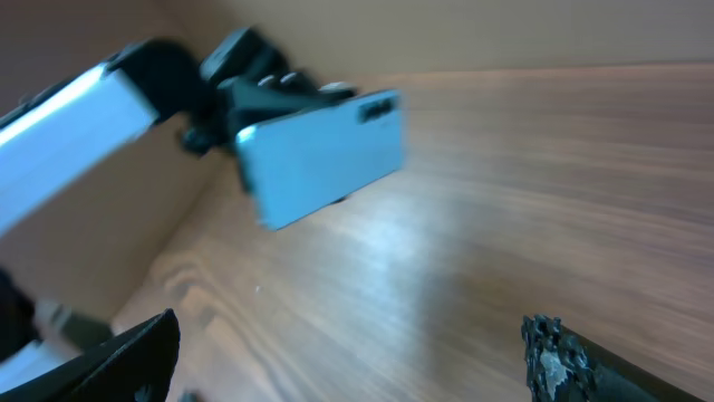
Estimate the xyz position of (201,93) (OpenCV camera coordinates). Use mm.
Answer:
(-138, -97, 327)

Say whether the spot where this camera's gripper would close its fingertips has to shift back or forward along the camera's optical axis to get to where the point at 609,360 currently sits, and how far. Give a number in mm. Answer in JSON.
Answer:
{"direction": "back", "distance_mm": 26}

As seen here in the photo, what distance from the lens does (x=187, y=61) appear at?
1.030 feet

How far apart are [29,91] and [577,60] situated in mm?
1003

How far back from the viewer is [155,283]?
2.827 ft

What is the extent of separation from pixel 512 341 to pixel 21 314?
48.7cm

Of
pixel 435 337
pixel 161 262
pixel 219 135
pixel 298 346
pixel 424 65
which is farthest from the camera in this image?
pixel 161 262

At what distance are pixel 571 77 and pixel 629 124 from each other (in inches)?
4.92

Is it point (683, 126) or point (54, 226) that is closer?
point (683, 126)

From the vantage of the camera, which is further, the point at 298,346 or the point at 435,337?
the point at 298,346

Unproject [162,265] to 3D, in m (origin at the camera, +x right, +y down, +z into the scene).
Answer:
(-0.472, 0.160, 0.888)

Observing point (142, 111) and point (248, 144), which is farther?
point (142, 111)

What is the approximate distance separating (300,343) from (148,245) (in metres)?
0.57

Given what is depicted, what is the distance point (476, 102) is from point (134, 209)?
0.81 meters

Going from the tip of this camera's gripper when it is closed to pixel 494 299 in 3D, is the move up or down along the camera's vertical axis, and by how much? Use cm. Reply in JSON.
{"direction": "down", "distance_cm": 8.8}

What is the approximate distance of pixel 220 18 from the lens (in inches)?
37.32

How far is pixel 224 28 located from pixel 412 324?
2.941 feet

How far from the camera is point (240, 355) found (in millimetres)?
609

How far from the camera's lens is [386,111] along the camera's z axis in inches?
11.53

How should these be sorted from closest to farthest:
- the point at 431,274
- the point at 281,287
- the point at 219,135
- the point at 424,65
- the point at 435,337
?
the point at 219,135
the point at 435,337
the point at 431,274
the point at 281,287
the point at 424,65

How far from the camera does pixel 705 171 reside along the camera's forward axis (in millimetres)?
399

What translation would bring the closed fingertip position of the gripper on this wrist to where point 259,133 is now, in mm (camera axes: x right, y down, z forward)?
(-56, -75, 123)

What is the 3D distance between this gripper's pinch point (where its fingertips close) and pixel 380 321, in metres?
0.44

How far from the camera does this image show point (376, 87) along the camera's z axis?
80.9cm

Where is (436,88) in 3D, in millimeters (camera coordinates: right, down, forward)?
(162, -217, 702)

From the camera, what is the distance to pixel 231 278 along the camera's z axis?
72.5cm

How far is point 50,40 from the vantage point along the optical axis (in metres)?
0.73
